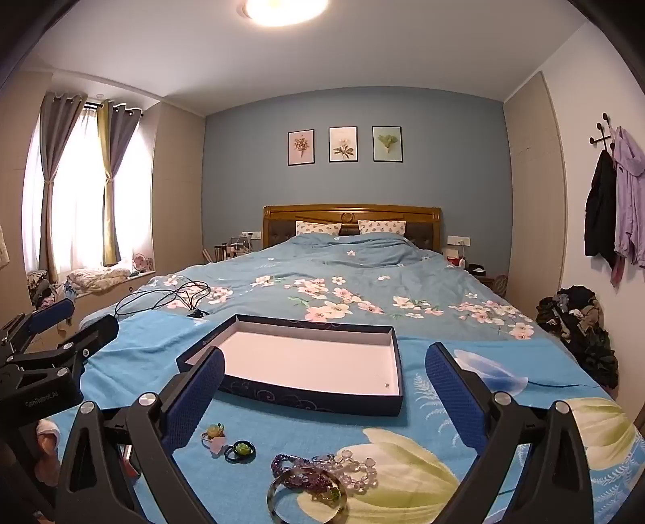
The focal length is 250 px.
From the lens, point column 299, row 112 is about 2.26 m away.
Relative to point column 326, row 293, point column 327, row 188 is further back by 1.53 m.
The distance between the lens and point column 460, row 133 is 1.92 m.
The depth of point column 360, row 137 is 2.19 m.
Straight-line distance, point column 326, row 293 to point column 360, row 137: 2.02 m.
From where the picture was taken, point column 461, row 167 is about 2.01 m away.
